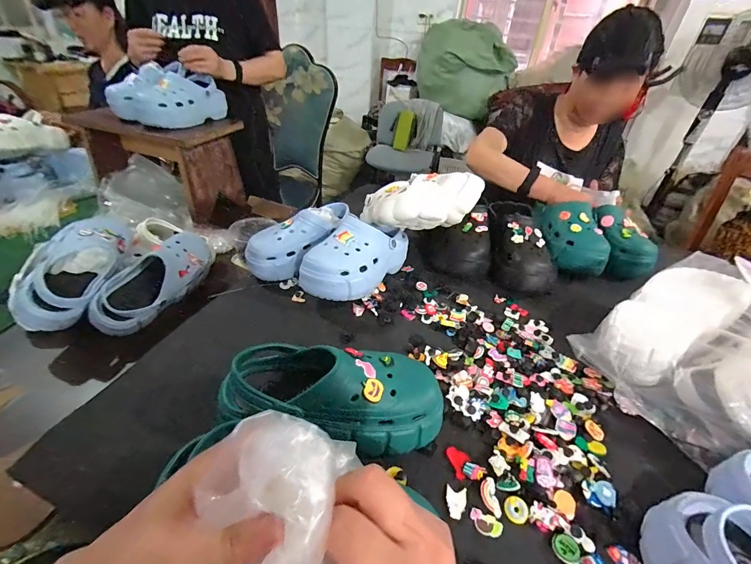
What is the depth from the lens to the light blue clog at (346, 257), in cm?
65.4
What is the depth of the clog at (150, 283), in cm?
68.0
